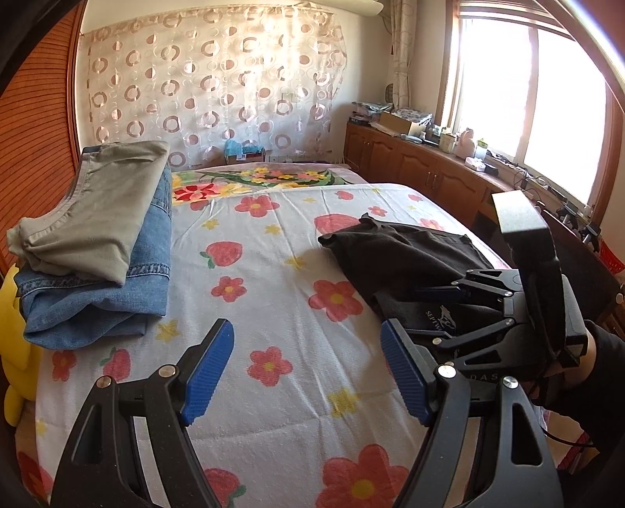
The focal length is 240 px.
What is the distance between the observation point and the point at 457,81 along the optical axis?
1.125 m

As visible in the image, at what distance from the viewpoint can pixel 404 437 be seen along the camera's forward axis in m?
0.128

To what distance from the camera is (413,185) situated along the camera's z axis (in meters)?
1.436

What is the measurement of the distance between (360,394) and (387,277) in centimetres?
11.8

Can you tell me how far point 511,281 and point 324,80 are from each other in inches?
79.99

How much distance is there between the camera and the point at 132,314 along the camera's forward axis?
147 millimetres

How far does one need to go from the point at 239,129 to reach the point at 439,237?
1783 millimetres

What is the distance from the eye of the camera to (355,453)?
120mm

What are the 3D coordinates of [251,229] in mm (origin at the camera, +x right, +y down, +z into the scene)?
(-70, -43, 300)

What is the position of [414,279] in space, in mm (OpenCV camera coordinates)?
(106, 16, 220)

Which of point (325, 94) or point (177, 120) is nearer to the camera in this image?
point (177, 120)

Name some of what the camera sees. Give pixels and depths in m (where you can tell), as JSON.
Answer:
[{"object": "bed", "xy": [274, 249], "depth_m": 0.274}, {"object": "bright window", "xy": [527, 105]}, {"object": "wooden cabinet", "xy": [422, 167], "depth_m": 1.327}]

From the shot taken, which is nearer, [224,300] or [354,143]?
[224,300]

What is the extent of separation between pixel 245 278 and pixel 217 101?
1.792 m

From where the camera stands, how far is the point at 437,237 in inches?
12.86

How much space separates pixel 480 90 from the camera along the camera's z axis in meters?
1.034

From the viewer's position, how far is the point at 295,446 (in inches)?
4.83

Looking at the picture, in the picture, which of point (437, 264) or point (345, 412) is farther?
point (437, 264)
